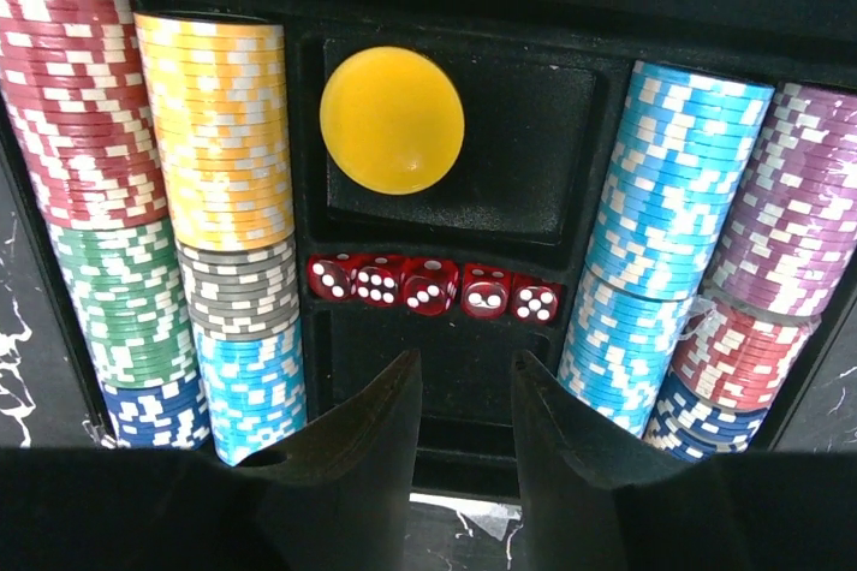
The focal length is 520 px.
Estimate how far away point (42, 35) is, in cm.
13.8
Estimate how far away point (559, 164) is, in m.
0.188
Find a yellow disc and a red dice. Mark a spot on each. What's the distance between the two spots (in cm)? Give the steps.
Yellow disc: at (390, 100), depth ≈ 17.3 cm
Red dice: at (429, 274), depth ≈ 19.2 cm
Offset across the image ≈ 5.9 cm
Depth offset = 19.2 − 17.3 = 1.9 cm
Straight-line distance = √(offset across the image² + depth offset²) = √(5.9² + 1.9²) = 6.2 cm
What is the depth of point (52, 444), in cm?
28.8
